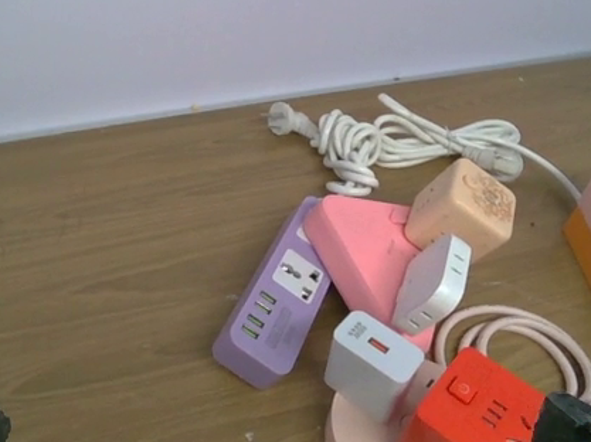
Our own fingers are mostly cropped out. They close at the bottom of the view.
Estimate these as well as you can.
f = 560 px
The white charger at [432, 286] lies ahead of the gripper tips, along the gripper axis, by 22.5 cm.
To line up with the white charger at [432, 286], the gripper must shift right.
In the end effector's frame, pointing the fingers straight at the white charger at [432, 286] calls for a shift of 10.4 cm to the right and 10.6 cm down.
